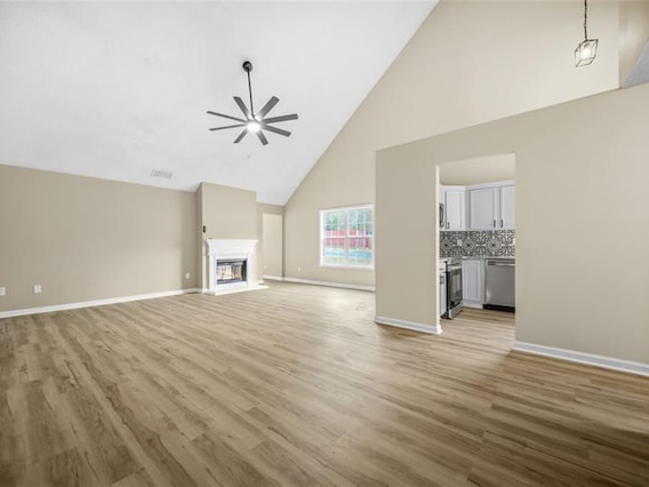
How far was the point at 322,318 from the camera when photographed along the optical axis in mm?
4286

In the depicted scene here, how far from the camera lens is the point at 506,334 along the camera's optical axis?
3.50 m

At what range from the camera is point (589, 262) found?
8.91ft

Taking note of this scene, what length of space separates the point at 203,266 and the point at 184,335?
3.42 metres

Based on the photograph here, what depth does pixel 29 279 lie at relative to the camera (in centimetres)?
451

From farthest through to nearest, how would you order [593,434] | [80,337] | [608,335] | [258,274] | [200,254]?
[258,274] > [200,254] > [80,337] > [608,335] > [593,434]

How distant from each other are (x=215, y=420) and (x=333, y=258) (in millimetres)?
6226

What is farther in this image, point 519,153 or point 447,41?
point 447,41

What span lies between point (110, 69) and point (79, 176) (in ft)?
7.76

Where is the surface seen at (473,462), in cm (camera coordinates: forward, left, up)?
(143, -74, -109)

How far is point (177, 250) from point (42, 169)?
8.86ft

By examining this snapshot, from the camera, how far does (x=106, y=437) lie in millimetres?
1575

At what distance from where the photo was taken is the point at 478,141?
320cm

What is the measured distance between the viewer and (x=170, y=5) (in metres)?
3.40

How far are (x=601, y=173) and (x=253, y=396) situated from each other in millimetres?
3570

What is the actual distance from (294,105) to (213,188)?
2775 millimetres

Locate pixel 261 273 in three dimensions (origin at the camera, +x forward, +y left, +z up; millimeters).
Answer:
(8397, 1928, -912)

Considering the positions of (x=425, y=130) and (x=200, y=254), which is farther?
(x=200, y=254)

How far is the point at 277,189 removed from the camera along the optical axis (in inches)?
321

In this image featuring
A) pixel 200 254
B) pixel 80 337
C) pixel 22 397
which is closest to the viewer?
pixel 22 397

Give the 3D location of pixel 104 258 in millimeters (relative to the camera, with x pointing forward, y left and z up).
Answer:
(5342, 4294, -303)

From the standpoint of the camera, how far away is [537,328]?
9.53 feet

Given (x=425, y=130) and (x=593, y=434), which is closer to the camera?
(x=593, y=434)
